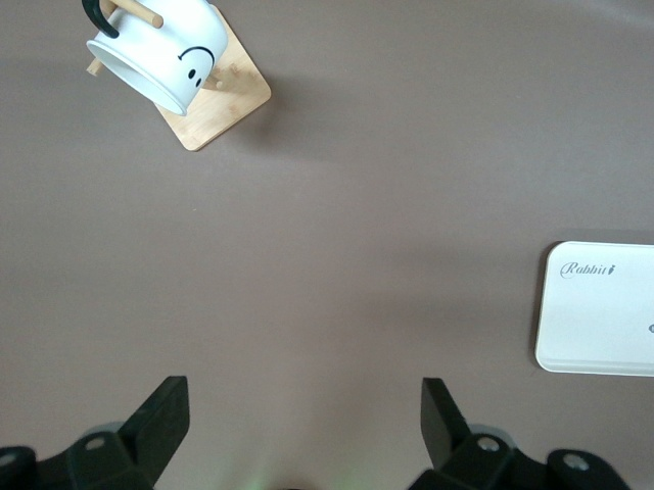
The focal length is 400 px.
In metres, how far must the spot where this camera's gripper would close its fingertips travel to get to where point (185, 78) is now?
0.301

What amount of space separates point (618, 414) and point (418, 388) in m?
0.351

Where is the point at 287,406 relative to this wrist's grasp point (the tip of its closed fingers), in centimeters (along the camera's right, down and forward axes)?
(-6.3, 21.0, 51.7)

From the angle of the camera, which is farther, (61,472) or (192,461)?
(192,461)

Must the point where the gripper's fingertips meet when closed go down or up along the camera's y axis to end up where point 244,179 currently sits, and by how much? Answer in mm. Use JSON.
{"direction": "up", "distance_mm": 174}

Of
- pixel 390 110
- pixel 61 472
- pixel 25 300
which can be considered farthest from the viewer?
pixel 25 300

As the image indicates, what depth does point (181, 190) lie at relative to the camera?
631mm

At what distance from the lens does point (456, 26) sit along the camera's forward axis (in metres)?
0.592

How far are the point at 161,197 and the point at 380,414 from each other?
1.693 feet

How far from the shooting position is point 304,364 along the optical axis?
670 millimetres

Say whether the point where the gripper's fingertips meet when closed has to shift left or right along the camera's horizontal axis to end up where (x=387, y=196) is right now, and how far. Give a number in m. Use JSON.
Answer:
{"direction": "right", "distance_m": 0.101}

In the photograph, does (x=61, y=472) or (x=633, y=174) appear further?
(x=633, y=174)

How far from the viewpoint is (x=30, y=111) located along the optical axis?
2.022ft

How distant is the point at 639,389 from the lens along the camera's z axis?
0.671 m

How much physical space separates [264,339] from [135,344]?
0.721 ft

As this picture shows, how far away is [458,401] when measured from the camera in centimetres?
67.7

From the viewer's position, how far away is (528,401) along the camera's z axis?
676mm

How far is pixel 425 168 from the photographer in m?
0.623

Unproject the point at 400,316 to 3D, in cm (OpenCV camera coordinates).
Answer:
(11.5, 11.2, 65.6)

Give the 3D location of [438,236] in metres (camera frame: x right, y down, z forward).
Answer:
(0.175, -0.021, 0.637)

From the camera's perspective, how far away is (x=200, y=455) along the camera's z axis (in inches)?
27.37

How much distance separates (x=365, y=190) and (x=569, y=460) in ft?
1.812

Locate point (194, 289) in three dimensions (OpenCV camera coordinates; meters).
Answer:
(-0.224, 0.066, 0.653)

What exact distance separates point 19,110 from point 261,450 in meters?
0.683

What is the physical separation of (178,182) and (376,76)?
352 mm

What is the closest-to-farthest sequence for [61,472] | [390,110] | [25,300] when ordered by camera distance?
[61,472]
[390,110]
[25,300]

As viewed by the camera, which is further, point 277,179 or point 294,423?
point 294,423
